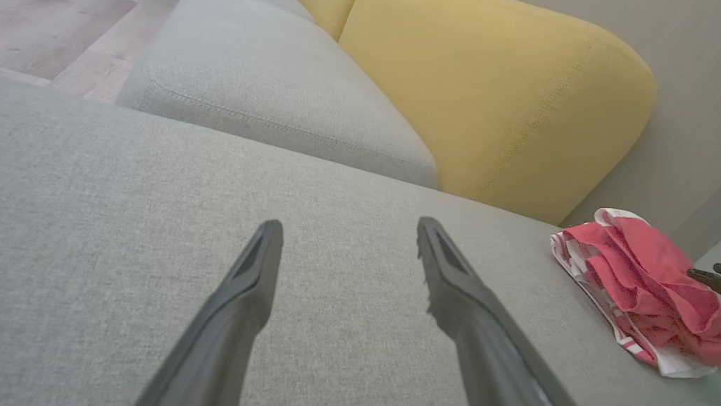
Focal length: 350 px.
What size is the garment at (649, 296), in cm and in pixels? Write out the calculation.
Real size ≈ 19.3 cm
Edge pixels: (593, 220), (707, 374)
Size in the image = √((707 − 593)² + (374 − 220)²) = 192 px
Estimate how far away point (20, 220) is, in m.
0.169
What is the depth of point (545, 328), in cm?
27.9
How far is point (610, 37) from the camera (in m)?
0.580
